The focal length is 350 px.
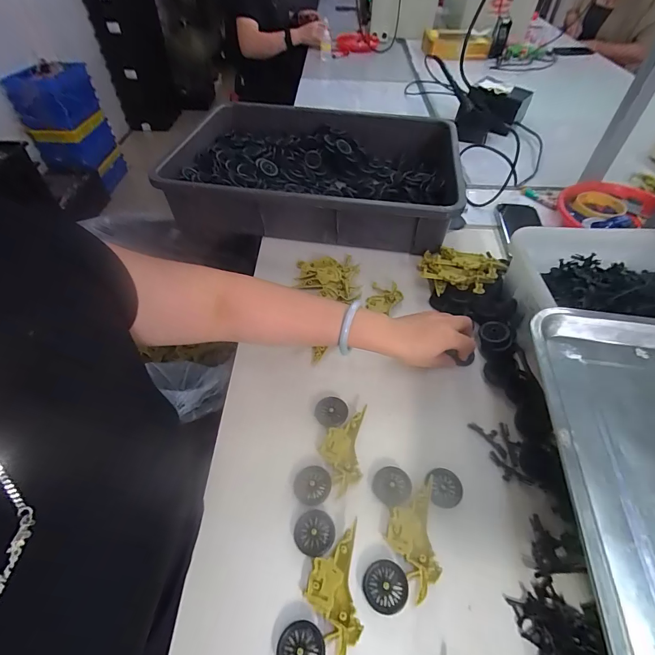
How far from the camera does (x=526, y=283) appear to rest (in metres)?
0.46

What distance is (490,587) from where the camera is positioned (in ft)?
1.03

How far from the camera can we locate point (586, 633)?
29.2 cm

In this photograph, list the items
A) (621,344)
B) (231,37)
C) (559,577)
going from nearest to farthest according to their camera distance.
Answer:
(559,577) → (621,344) → (231,37)

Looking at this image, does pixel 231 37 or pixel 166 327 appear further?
pixel 231 37

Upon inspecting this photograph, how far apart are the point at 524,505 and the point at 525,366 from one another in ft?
0.56

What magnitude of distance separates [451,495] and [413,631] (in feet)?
0.39

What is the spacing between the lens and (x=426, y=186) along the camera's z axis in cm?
67.7

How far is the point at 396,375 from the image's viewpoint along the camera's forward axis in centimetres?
45.4

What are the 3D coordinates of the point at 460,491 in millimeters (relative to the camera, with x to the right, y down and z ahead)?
(137, 169, 364)

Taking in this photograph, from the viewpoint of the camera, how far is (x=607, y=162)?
28.14 inches

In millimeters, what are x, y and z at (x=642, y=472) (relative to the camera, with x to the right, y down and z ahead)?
(252, 116, 283)

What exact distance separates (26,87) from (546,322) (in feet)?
7.31

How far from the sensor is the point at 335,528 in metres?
0.34

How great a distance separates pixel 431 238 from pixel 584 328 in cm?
26.3

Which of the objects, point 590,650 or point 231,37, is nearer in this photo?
point 590,650

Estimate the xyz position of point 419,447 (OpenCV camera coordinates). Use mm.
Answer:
(102, 133, 391)

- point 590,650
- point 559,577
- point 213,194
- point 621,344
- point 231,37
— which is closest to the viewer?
point 590,650

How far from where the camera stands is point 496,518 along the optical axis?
1.147ft

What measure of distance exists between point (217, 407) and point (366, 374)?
23.6cm

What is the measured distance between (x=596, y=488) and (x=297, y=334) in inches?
11.89

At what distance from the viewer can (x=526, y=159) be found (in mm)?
882

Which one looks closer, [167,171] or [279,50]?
[167,171]
